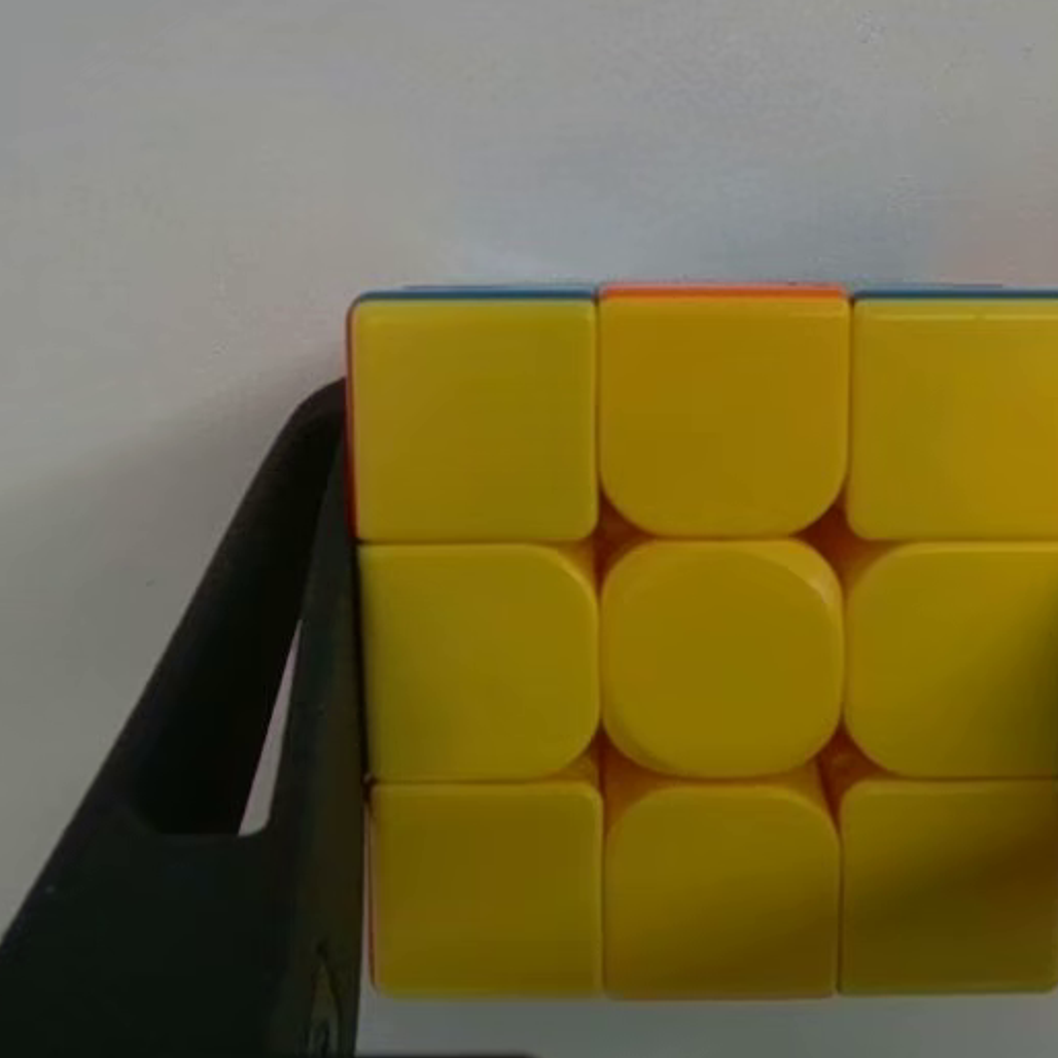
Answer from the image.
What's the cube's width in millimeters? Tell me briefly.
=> Around 20mm across.
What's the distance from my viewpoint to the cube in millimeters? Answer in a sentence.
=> I'd say 111mm.
